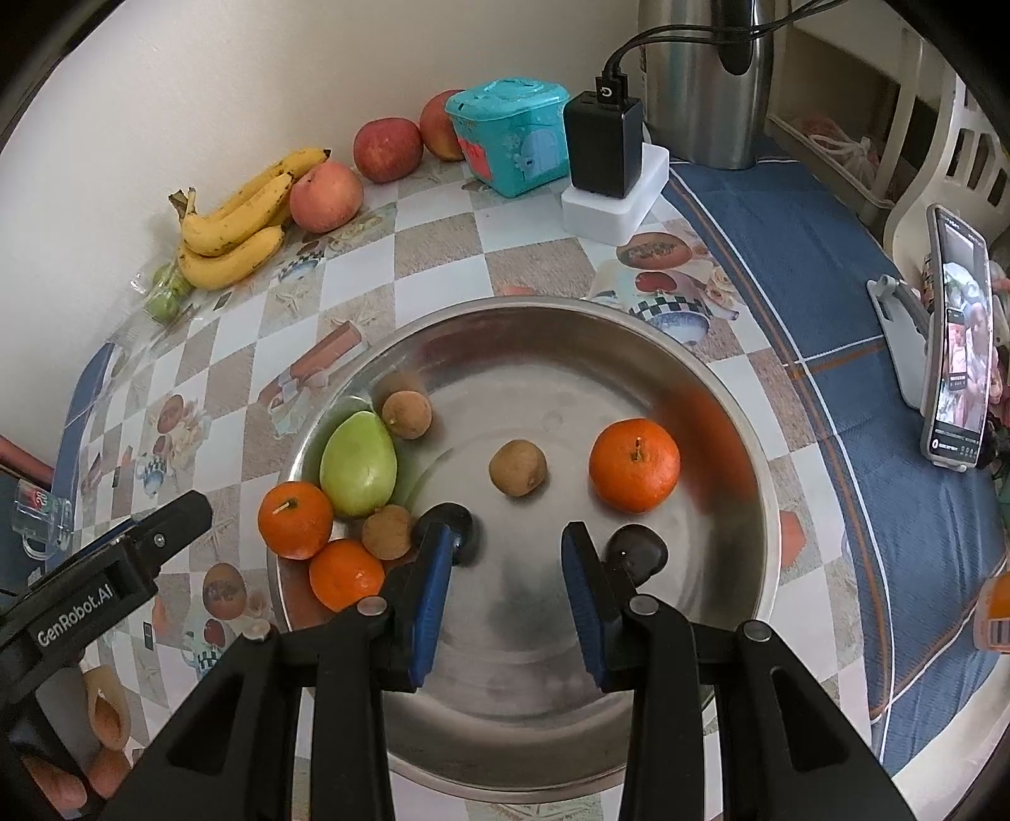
On the horizontal interval spanning the centers of the green mango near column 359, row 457 and the small brown round fruit near column 517, row 468, which end, left or right, is the green mango at?
Left.
Were this image turned on its side clockwise, would the green mango be shown above or below the small brown round fruit near column 517, row 468?
Above.
